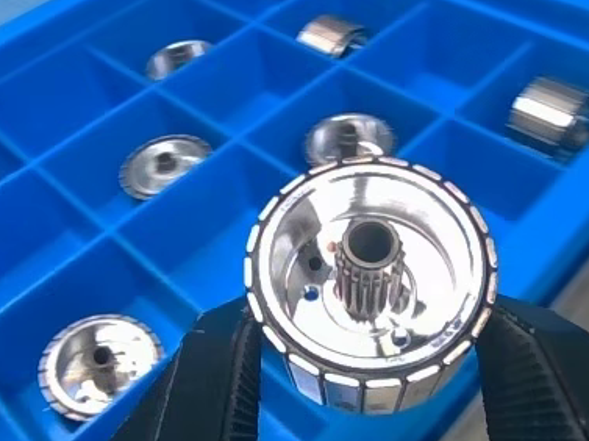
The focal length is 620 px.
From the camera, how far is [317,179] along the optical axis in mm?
105

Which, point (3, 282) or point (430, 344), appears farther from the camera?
point (3, 282)

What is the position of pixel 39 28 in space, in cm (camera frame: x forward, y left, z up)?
(26.3, 10.8, 8.1)

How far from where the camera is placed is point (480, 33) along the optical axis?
0.259 meters

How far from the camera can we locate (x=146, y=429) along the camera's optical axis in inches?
2.68

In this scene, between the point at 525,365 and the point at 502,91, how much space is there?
185 mm

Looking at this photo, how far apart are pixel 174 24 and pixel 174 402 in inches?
10.52

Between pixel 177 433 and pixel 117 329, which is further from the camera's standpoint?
pixel 117 329

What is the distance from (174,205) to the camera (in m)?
0.223

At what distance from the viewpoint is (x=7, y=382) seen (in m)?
0.204

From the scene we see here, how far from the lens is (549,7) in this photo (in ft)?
0.781

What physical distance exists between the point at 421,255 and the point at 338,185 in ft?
0.060

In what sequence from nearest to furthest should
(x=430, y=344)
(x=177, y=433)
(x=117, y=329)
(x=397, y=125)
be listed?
(x=177, y=433) → (x=430, y=344) → (x=117, y=329) → (x=397, y=125)

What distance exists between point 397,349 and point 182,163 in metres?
0.170

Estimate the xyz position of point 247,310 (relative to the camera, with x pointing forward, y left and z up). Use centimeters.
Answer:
(9.6, 0.7, -1.4)

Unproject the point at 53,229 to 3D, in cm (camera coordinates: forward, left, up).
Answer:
(24.9, 9.7, -0.4)

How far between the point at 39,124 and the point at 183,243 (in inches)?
3.85

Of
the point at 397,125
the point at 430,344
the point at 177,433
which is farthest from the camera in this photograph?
the point at 397,125

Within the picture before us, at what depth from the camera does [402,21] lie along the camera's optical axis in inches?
10.47

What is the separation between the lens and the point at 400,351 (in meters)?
0.088

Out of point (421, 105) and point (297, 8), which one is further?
point (297, 8)

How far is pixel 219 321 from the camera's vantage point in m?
0.091

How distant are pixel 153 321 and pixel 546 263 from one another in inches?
5.23
